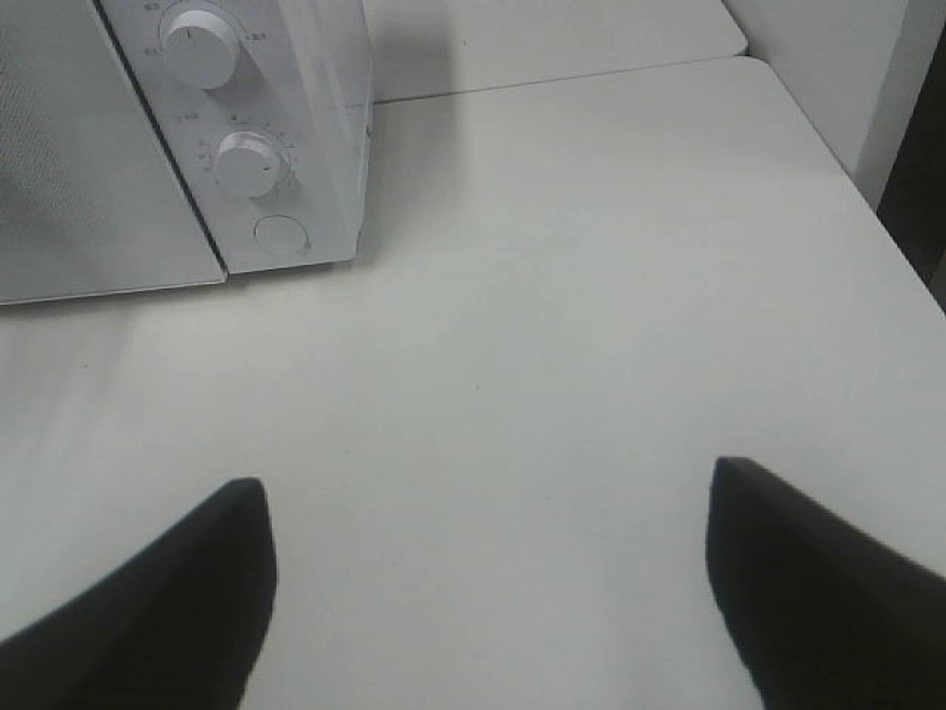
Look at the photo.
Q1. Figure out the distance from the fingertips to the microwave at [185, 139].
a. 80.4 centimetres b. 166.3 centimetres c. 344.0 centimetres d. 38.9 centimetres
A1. d

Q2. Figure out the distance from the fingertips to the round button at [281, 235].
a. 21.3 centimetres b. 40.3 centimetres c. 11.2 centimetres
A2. b

